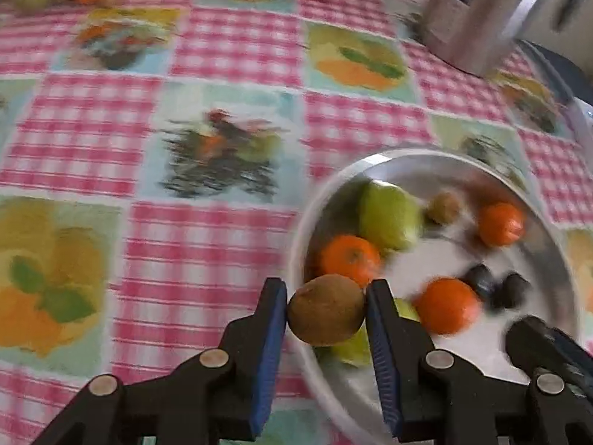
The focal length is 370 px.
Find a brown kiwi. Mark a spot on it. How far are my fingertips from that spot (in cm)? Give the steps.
Where the fingertips would meet: at (320, 287), depth ≈ 13.1 cm
Brown kiwi: at (326, 308), depth ≈ 11.3 cm
Forward = object depth − fingertip depth = 11.3 − 13.1 = -1.8 cm
Right of the fingertips ≈ 0.2 cm
Down from the fingertips ≈ 0.3 cm
Total distance = √(forward² + right² + down²) = √((-1.8)² + 0.2² + 0.3²) = 1.8 cm
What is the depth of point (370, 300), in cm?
11.2
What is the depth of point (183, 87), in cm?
29.2
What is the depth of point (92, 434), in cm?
4.9
